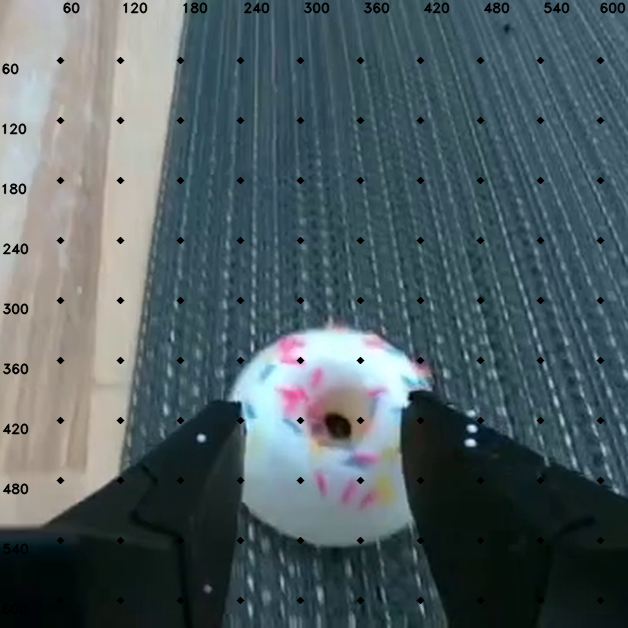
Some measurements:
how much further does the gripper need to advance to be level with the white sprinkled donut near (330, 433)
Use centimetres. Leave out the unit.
1.1
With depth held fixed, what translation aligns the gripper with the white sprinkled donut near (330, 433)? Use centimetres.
right: 0.3 and down: 1.1
